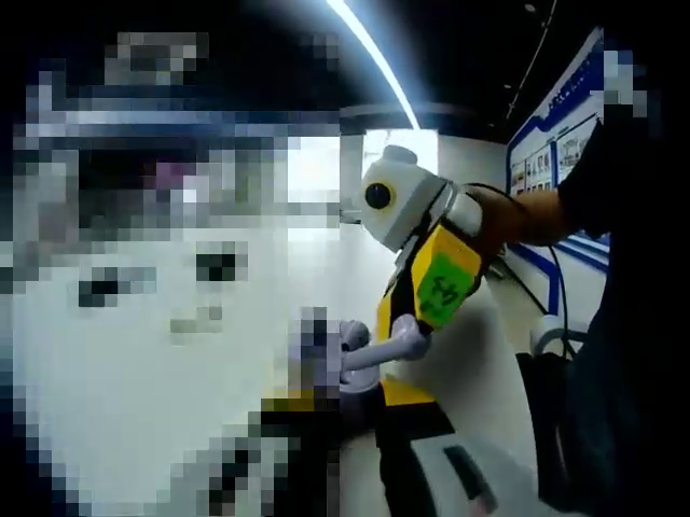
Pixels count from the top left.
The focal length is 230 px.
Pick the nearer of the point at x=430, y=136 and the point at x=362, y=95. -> The point at x=362, y=95.
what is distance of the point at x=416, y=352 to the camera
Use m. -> 0.076 meters.
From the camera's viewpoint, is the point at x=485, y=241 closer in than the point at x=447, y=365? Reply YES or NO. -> NO.
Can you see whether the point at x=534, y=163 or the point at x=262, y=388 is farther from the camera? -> The point at x=534, y=163.
